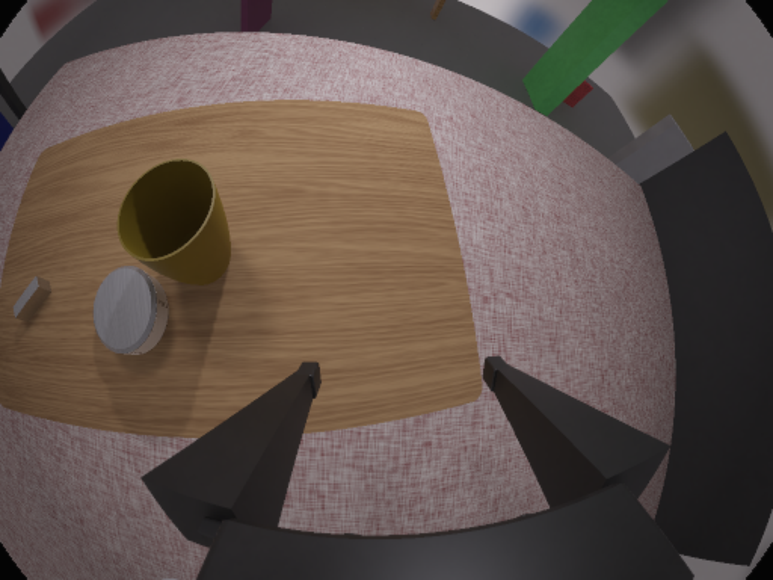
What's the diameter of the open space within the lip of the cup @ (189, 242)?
Approximately 8.0 cm.
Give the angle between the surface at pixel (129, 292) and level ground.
Approximately 0 degrees.
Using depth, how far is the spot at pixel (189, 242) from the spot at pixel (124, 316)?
Approximately 12.9 cm.
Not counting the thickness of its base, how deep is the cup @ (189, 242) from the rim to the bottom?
Approximately 10.0 cm.
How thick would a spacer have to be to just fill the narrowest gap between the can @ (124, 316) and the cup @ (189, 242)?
Approximately 1.9 cm.
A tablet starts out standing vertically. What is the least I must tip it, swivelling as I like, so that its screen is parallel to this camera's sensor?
Approximately 68 degrees.
